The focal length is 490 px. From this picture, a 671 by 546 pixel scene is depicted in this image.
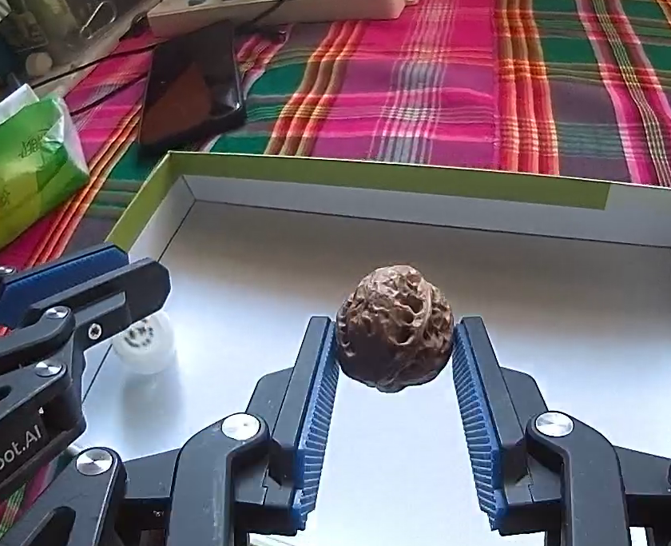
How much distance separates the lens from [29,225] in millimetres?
283

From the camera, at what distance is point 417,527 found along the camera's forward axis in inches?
5.67

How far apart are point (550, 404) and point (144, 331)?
15.9cm

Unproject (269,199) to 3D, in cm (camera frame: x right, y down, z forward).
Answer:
(-3.2, -3.5, 23.4)

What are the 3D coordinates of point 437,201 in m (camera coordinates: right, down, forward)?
(0.042, -0.029, 0.198)

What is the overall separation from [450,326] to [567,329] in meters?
0.082

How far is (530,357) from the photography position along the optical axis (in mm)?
167

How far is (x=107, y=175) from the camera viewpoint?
0.976 ft

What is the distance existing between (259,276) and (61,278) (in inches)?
3.53

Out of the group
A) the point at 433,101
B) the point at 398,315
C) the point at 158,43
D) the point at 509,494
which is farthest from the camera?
the point at 158,43

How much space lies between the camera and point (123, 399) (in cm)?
19.6

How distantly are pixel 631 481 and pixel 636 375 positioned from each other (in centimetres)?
10.3

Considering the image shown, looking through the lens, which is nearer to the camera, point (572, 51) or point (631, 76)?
point (631, 76)

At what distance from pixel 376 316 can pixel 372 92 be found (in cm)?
21.0

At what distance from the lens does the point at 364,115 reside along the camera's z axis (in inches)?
10.59

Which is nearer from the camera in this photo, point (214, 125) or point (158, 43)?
point (214, 125)

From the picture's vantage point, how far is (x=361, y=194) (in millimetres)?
210

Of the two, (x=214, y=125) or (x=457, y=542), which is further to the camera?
(x=214, y=125)

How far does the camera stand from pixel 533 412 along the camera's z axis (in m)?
0.083

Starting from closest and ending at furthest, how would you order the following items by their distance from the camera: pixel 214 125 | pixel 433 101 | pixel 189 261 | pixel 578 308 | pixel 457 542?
pixel 457 542 → pixel 578 308 → pixel 189 261 → pixel 433 101 → pixel 214 125

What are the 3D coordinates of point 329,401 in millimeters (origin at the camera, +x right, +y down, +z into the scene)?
(-2, 28, 104)

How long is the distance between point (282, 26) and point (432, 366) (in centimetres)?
35.0

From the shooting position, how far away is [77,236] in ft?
0.883
